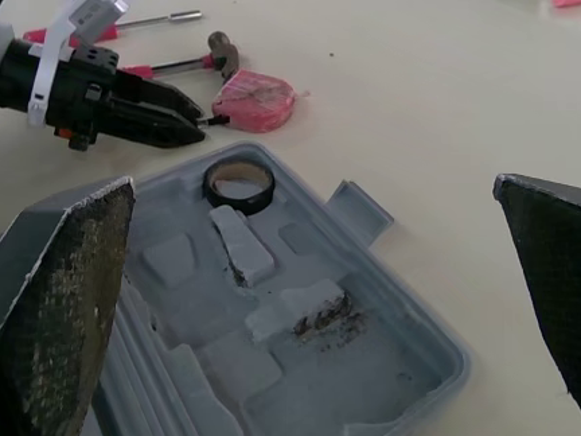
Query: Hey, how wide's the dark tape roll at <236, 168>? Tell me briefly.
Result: Maybe 0.046 meters.
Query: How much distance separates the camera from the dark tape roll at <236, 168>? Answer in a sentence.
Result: It's 0.337 meters away.
